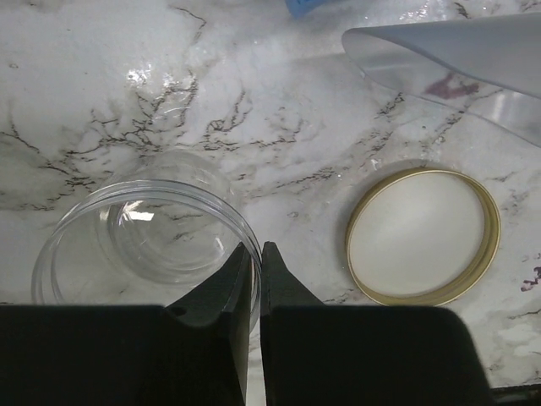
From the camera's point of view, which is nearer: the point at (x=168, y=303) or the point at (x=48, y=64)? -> The point at (x=48, y=64).
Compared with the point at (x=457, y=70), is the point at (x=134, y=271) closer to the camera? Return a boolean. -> False
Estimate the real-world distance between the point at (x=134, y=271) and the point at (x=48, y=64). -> 114 mm.
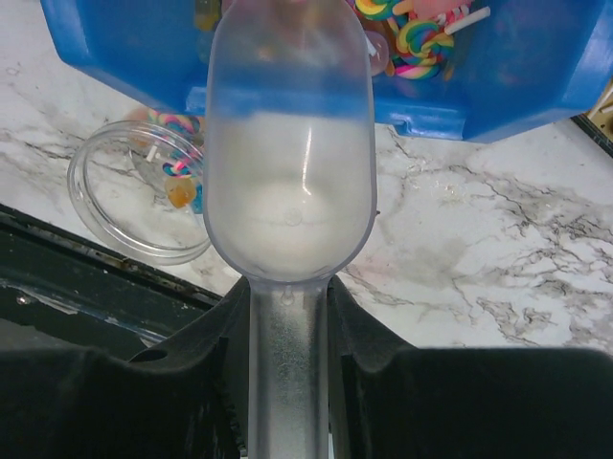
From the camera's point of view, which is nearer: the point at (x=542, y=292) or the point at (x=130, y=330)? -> The point at (x=542, y=292).
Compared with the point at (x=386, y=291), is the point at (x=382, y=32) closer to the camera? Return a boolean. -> True
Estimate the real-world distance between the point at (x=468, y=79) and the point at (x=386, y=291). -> 185 mm.
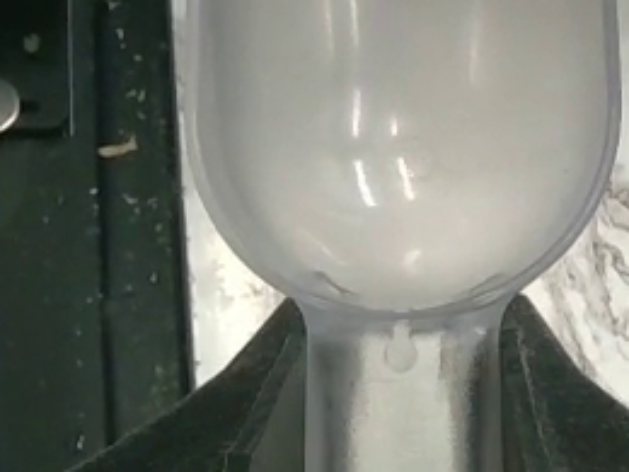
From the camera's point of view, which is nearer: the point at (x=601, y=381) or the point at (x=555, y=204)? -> The point at (x=555, y=204).
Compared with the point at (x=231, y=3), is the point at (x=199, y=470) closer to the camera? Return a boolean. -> True
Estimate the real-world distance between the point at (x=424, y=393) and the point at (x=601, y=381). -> 321 mm.
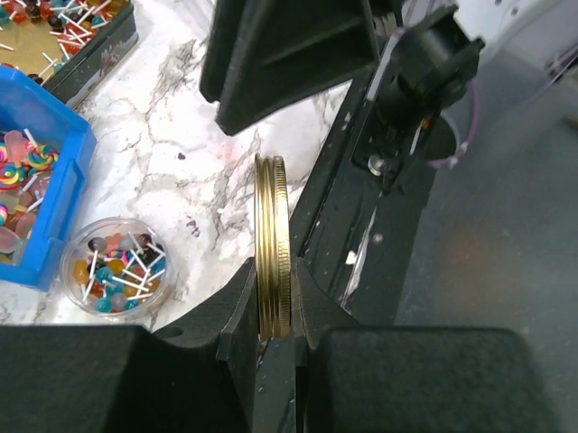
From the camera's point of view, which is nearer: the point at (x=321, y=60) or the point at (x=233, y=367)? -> The point at (x=233, y=367).
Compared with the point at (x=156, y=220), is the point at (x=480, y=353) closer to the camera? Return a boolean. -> True
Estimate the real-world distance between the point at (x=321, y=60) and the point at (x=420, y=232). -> 321 mm.
